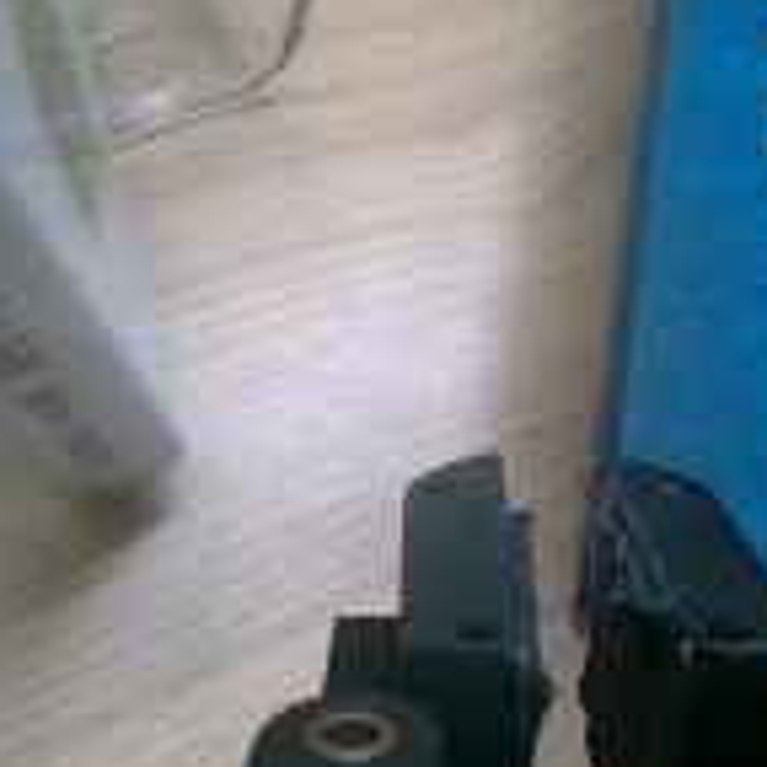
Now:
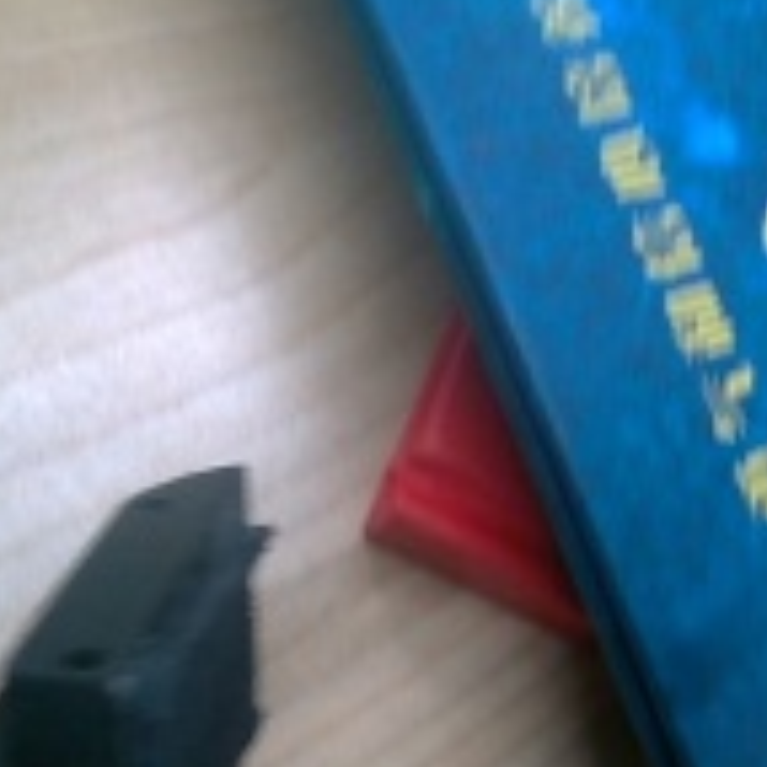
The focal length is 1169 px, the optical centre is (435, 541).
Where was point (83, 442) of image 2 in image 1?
out of view
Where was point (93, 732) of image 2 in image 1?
on the gripper
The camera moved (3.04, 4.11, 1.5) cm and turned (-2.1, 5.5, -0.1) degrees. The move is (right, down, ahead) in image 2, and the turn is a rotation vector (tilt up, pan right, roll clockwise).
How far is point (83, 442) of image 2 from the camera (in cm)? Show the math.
Match in image 1: out of view, so can't triangulate
Depth ≈ 12.7 cm
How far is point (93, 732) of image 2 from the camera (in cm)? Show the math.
Match in image 1: it moves with the camera, so can't triangulate
Depth ≈ 6.8 cm
